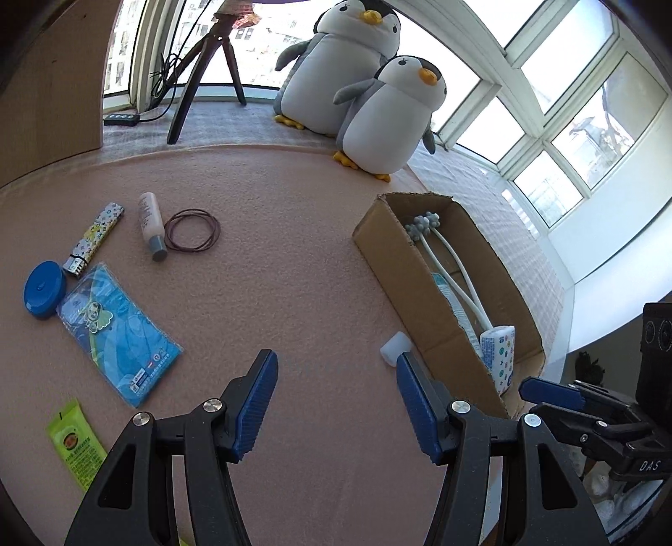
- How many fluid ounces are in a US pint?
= There are 16 US fluid ounces in a US pint.
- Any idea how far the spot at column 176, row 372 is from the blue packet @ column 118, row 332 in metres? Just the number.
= 0.054
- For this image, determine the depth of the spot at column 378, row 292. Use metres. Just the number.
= 0.265
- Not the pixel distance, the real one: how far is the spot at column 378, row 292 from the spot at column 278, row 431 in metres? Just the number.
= 0.166
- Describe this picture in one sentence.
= Black gripper fingers with blue pads reach over a scatter of small items and an open cardboard box, with two plush penguins near large windows behind.
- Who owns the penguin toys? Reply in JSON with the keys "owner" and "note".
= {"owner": null, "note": "The photo can't show who owns the penguin toys."}
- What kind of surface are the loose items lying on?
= They are lying on a flat, pinkish-beige surface.
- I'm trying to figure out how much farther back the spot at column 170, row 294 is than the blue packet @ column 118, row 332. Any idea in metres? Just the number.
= 0.039
